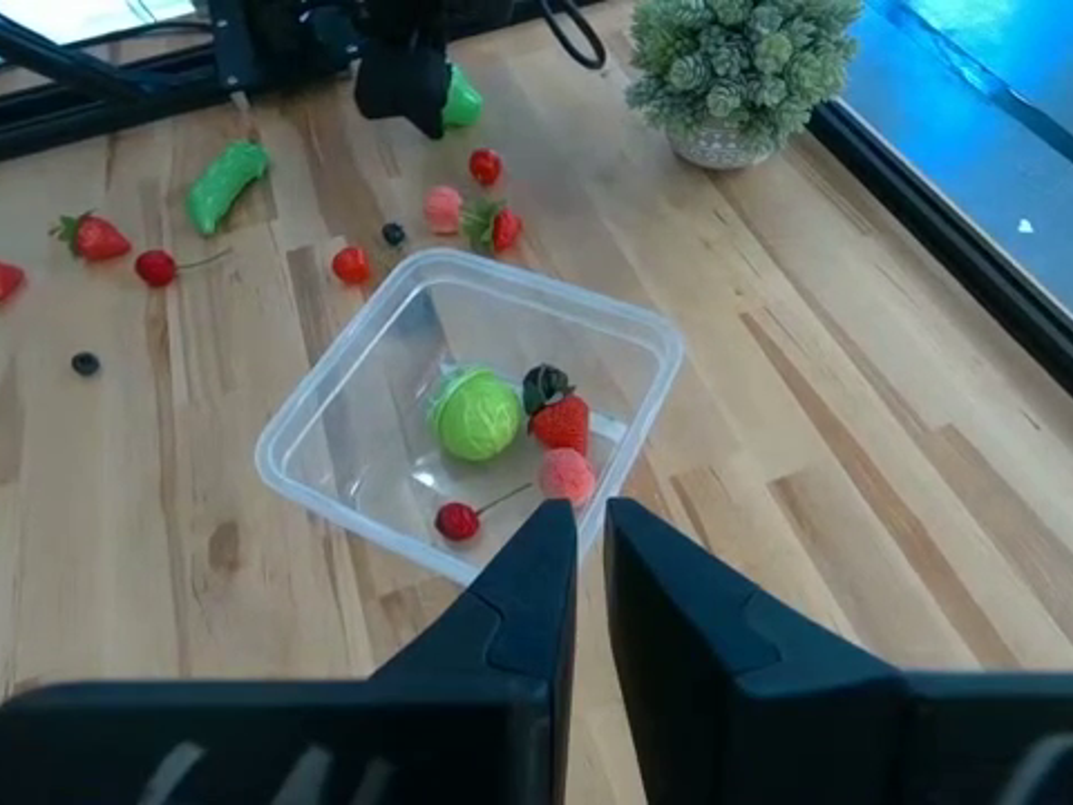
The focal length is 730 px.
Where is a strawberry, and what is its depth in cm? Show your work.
Pixel: (92, 235)
Edges: (67, 217), (113, 256)
Span in the image = √((113 - 67)² + (256 - 217)²) = 60 px
Actual span ≈ 4.6 cm
Depth = focal length × actual span / span in the image = 730 × 4.6 / 60 = 56.0 cm
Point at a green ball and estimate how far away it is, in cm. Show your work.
Pixel: (479, 405)
Edges: (476, 370), (476, 459)
Span in the image = 459 - 370 = 89 px
Actual span ≈ 4.9 cm
Depth = focal length × actual span / span in the image = 730 × 4.9 / 89 = 40.2 cm
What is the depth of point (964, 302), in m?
0.454
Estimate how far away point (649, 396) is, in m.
0.354
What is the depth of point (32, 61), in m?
0.598
